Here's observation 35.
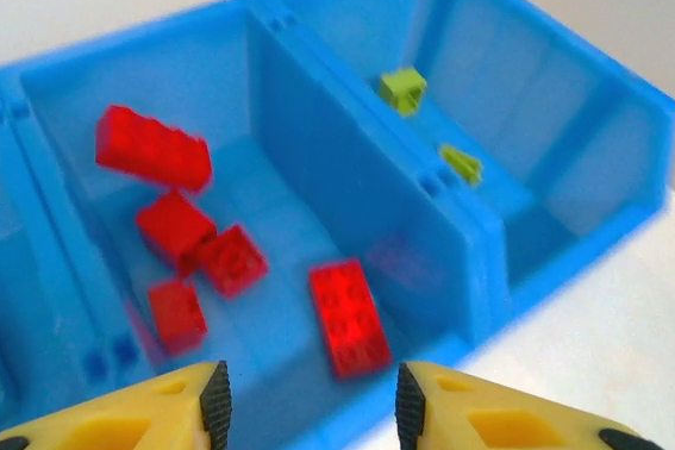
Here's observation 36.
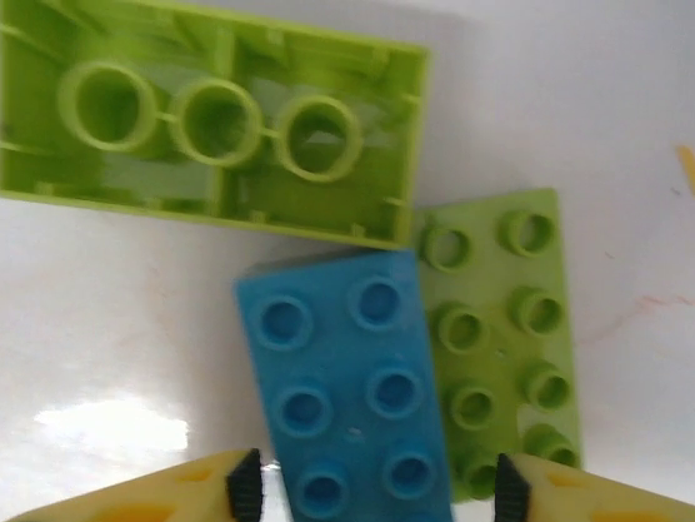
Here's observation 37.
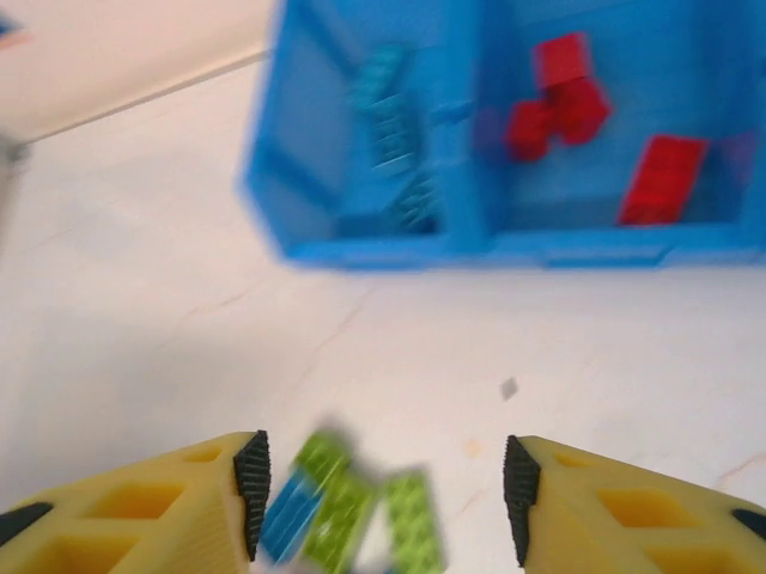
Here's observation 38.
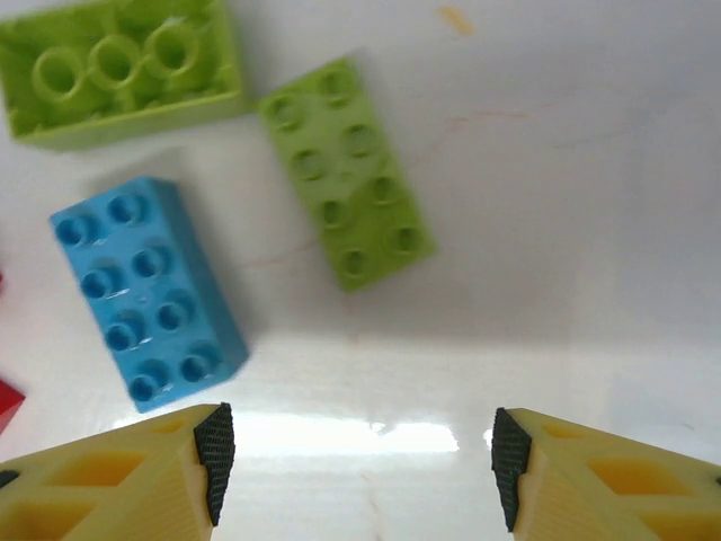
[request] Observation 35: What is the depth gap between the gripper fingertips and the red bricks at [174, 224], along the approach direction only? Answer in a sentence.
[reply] In the gripper's forward direction, the gap from the tips to the red bricks at [174, 224] measures 7.2 inches.
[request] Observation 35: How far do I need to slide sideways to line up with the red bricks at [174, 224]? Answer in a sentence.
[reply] Compared with the fingertips, the red bricks at [174, 224] sit off to the side by 3.2 inches left.
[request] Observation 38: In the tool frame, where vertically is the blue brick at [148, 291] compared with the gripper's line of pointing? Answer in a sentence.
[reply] Relative to where the jaws point in the wrist view, the blue brick at [148, 291] is 0.4 inches up.
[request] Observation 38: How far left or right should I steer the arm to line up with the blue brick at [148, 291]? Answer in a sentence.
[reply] The horizontal offset in the image from the tool tip to the blue brick at [148, 291] is 2.4 inches left.
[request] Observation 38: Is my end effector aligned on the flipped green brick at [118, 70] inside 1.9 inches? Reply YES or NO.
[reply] NO.
